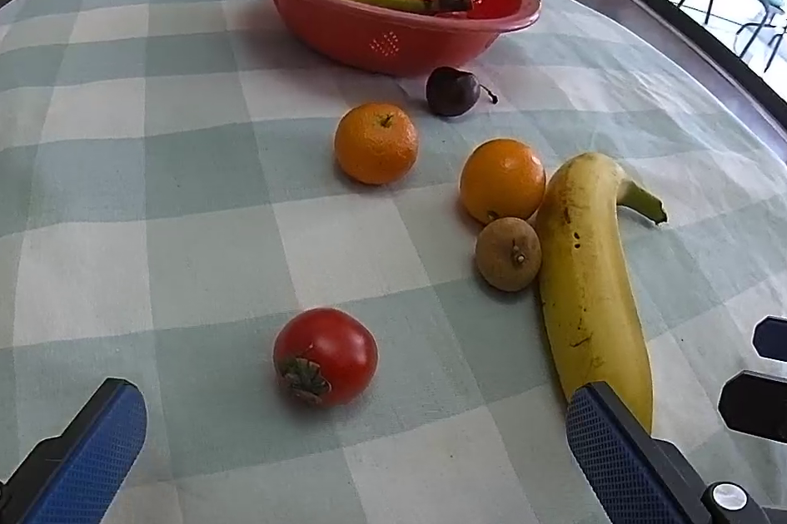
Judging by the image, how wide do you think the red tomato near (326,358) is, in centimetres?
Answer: Approx. 3.3 cm
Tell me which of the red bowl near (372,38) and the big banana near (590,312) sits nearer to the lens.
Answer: The big banana
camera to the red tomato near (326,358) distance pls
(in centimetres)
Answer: Approx. 15.7 cm
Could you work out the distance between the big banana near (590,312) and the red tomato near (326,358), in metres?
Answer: Approx. 0.100 m
